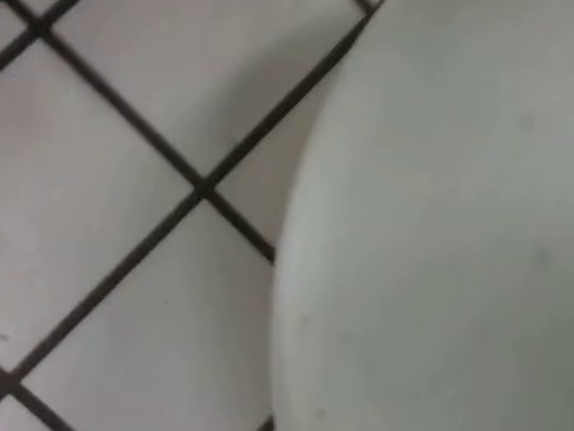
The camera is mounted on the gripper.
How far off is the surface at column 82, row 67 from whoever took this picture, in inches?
Around 7.1 inches.

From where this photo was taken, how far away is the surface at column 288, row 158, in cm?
Around 19.2 centimetres.

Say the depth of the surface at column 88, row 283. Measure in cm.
Around 18.0 centimetres.

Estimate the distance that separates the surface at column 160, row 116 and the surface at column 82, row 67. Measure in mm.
Around 16 millimetres.

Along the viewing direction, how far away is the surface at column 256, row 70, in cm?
Around 19.0 centimetres.

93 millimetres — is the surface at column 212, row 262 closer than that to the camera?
No.

